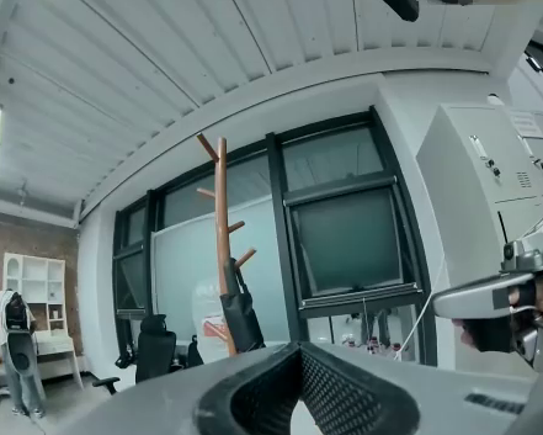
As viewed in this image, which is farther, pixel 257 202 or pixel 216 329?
pixel 257 202

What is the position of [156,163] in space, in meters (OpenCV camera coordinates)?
(-1.270, -0.631, 1.956)

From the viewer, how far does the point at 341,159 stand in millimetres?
1607

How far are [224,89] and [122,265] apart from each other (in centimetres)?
266.5

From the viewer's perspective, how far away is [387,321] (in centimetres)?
121.0

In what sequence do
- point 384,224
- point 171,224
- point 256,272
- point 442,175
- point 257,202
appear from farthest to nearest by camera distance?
1. point 171,224
2. point 257,202
3. point 256,272
4. point 384,224
5. point 442,175

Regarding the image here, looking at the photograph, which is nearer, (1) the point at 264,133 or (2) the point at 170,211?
(1) the point at 264,133

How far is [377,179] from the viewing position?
1.239m

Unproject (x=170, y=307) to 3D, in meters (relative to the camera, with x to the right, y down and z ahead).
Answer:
(-1.136, 0.939, 1.785)

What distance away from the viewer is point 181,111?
67.46 inches

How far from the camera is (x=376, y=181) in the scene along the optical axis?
1.238m

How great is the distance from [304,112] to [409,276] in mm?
1576

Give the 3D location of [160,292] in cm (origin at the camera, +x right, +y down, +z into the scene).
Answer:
(-130.6, 81.7, 190.3)

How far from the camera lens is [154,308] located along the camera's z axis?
1850 millimetres

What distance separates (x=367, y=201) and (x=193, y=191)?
1866mm

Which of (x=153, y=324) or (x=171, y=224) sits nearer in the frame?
(x=153, y=324)

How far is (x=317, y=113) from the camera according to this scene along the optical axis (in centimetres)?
155.5

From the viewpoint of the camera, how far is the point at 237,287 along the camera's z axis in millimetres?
406

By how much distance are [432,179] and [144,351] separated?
2.422 m

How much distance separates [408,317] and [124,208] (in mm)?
3940

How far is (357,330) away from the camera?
124.5 centimetres

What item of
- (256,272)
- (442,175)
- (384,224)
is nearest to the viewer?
(442,175)

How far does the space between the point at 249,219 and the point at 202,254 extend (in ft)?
1.963
